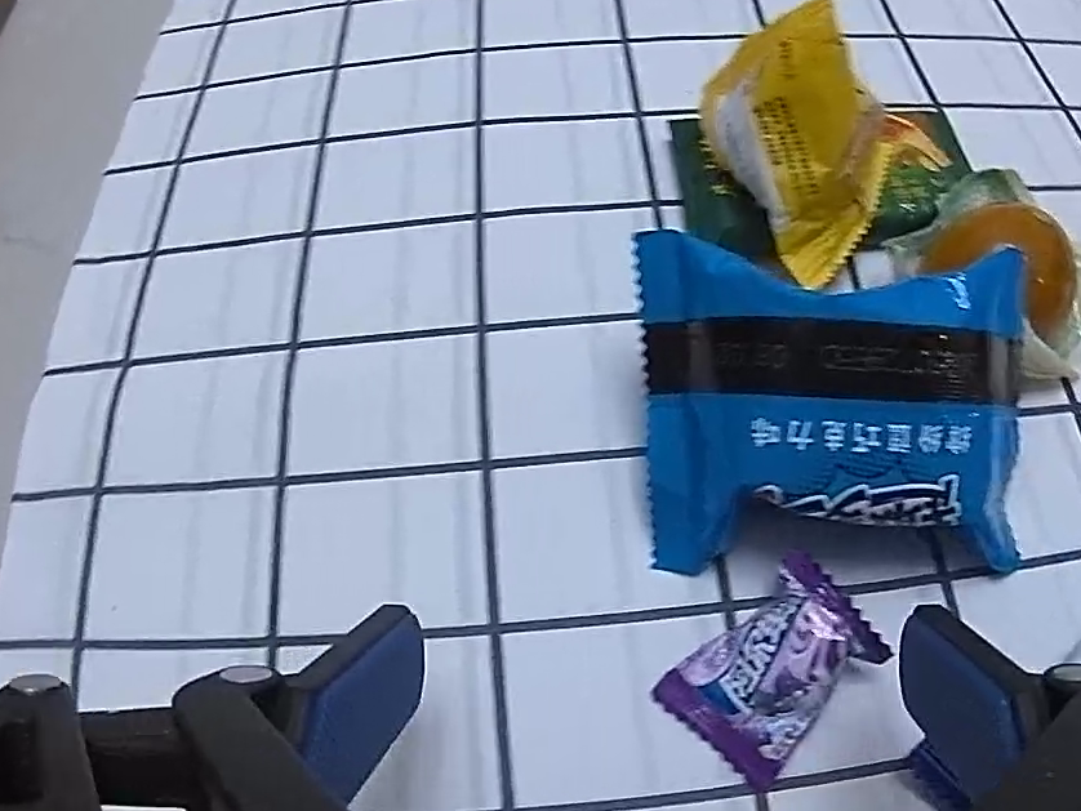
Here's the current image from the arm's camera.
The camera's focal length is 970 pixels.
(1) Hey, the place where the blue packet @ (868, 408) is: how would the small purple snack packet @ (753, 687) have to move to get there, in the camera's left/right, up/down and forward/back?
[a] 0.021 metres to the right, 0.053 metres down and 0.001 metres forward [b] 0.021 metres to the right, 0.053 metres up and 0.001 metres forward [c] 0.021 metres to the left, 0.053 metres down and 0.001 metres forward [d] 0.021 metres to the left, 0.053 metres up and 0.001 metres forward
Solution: b
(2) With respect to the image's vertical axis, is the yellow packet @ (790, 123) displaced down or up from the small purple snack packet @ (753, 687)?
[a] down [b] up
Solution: b
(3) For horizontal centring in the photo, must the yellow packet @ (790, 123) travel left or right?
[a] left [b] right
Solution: a
